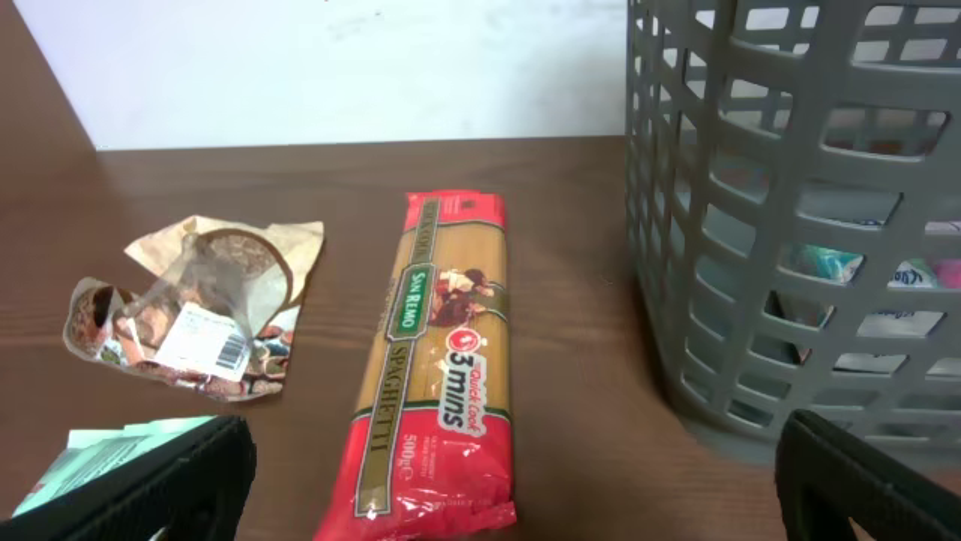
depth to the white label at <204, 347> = 30.6 cm
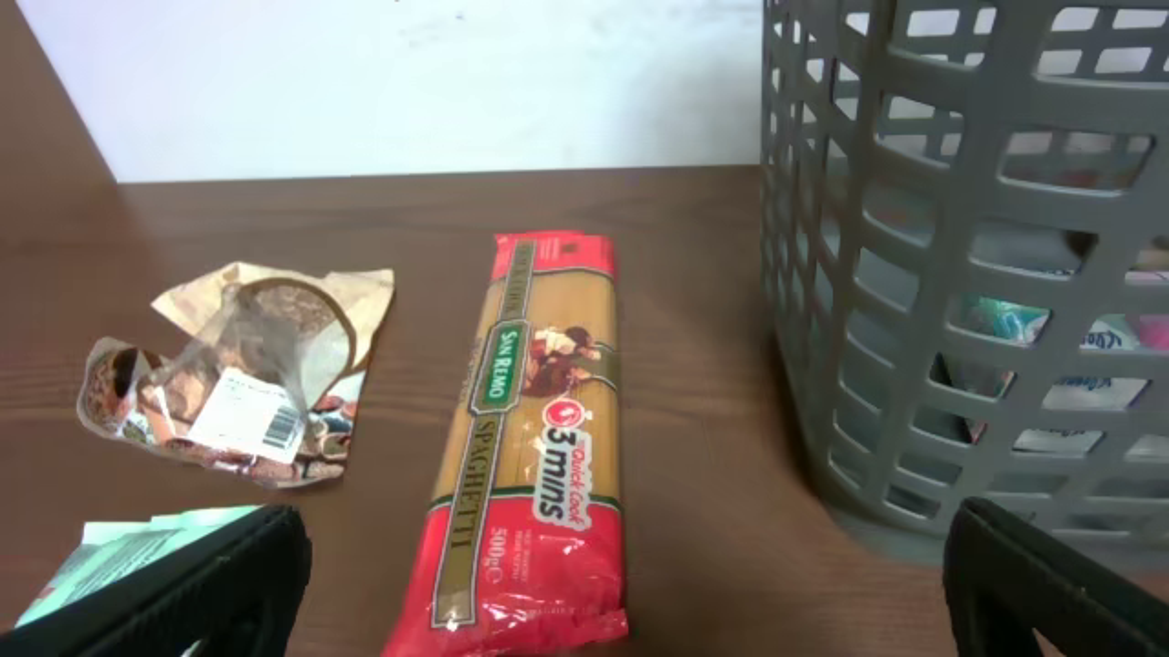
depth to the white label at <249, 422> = 30.6 cm
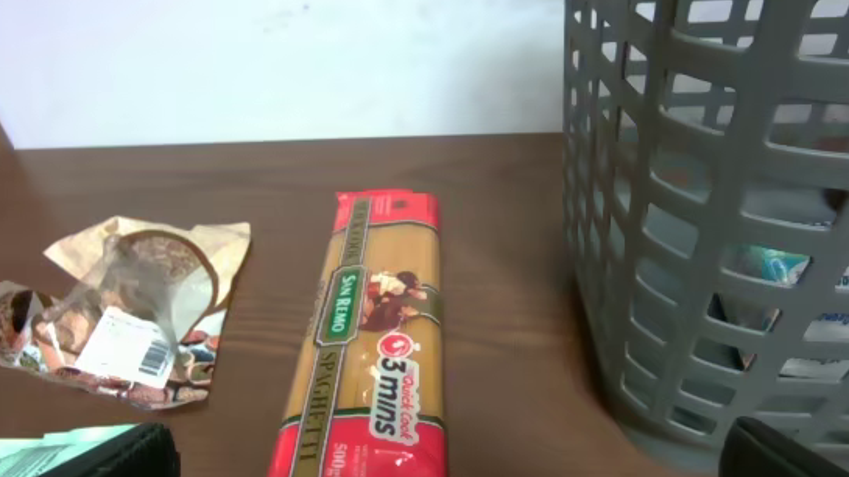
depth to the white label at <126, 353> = 30.6 cm
